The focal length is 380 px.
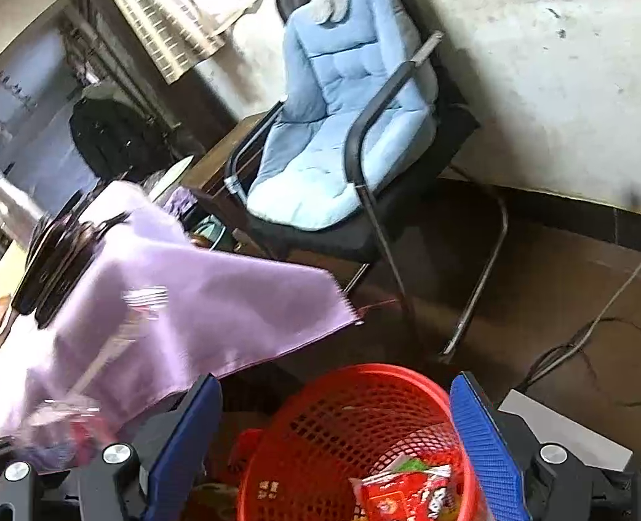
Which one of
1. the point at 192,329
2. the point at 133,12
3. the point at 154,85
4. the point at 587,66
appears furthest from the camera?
the point at 154,85

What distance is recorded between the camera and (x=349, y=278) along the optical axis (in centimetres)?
129.0

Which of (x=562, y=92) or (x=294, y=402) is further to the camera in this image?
(x=562, y=92)

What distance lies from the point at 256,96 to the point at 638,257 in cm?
163.5

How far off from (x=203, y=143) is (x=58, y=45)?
123.75 inches

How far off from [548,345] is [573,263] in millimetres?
254

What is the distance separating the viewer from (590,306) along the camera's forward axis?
749 millimetres

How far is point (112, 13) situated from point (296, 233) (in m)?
1.705

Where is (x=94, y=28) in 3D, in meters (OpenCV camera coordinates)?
(-1.444, -1.478, 1.744)

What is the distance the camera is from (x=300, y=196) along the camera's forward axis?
83.0 cm

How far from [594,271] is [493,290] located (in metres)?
0.293

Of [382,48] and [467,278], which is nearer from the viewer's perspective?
[382,48]

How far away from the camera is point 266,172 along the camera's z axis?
3.442ft

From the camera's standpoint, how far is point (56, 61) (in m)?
3.326

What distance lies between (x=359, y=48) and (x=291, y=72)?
244mm

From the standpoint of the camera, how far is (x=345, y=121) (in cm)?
95.7

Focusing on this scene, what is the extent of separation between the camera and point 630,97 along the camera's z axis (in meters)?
0.495

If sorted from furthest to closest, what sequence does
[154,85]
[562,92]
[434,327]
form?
[154,85], [434,327], [562,92]

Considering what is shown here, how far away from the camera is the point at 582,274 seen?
2.668 ft

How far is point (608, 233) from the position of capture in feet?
2.594

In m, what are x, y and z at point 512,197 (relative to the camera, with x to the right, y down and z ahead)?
(0.560, -0.191, 1.002)

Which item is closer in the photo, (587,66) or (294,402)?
(294,402)

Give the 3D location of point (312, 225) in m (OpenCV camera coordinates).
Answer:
(-0.017, -0.071, 0.763)
